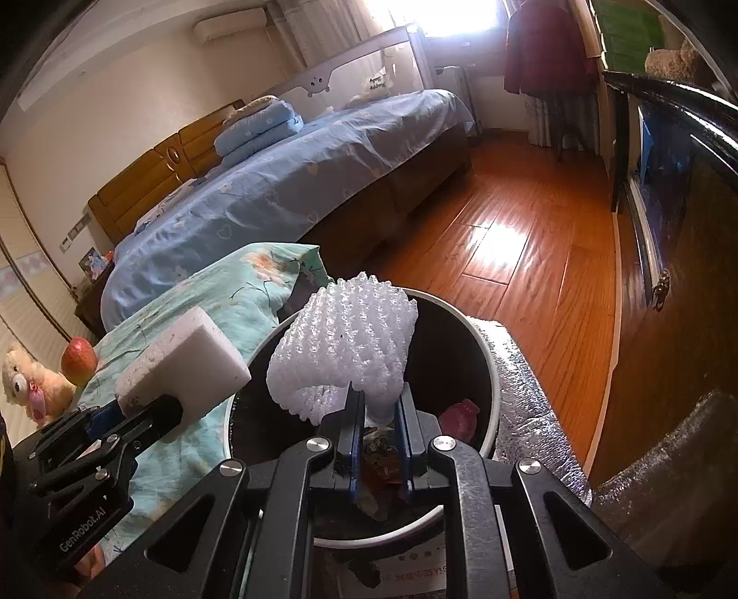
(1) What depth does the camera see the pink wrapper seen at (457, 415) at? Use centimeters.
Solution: 21.9 centimeters.
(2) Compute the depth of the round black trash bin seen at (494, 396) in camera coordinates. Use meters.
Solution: Somewhere near 0.148 meters.
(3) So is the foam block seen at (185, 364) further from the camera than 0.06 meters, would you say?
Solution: Yes.
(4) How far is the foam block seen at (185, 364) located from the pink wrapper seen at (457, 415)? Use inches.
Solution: My estimate is 7.9 inches.
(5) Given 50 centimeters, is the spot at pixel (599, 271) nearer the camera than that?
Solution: No.
